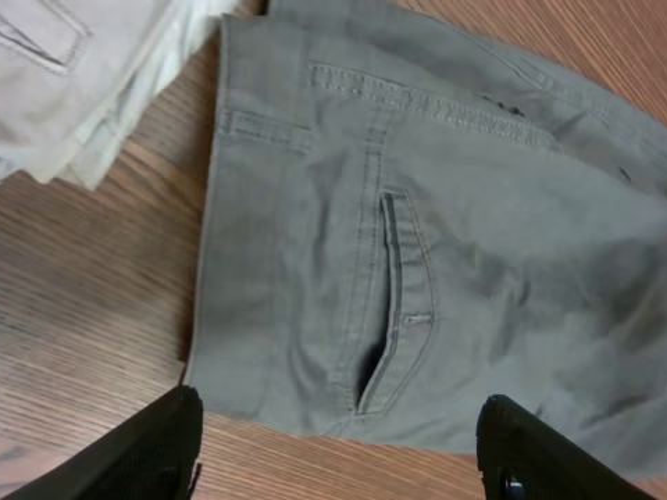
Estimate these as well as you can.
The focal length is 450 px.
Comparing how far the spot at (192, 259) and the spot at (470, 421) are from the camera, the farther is the spot at (470, 421).
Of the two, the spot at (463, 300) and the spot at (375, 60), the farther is the spot at (463, 300).
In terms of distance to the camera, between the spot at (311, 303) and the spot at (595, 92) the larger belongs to the spot at (595, 92).
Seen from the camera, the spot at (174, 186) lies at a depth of 0.228 m.
